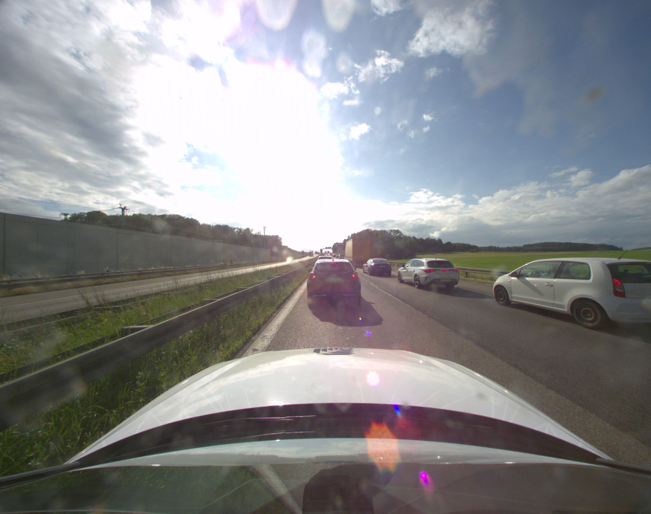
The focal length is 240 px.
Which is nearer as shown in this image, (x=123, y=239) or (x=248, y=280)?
(x=248, y=280)

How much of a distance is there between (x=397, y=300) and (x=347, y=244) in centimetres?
3341

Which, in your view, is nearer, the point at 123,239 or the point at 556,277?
the point at 556,277

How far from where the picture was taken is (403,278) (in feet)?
44.8

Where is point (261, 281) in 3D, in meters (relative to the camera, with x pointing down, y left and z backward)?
(0.94, 2.50, -8.89)

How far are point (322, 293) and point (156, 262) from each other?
37611 millimetres

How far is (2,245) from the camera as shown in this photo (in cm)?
1871

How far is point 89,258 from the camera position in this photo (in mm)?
25605

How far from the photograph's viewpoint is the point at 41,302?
11164mm

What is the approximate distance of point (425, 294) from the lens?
9433mm

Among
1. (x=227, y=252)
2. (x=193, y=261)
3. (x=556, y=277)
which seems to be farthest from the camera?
(x=227, y=252)

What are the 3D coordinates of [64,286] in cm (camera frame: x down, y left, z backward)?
(219, 1881, -1729)

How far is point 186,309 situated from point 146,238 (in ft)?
123

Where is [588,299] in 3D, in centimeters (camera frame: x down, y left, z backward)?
(91, -540, -509)

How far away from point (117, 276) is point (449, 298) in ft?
88.0

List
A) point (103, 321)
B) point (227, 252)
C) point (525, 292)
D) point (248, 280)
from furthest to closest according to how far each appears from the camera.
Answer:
point (227, 252), point (248, 280), point (525, 292), point (103, 321)

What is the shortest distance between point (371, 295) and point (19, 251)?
28.7m

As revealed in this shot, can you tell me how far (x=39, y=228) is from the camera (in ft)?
69.5

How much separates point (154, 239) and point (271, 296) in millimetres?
35926

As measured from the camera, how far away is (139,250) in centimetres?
3245

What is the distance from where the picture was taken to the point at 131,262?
1223 inches

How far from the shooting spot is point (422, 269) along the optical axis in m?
11.3
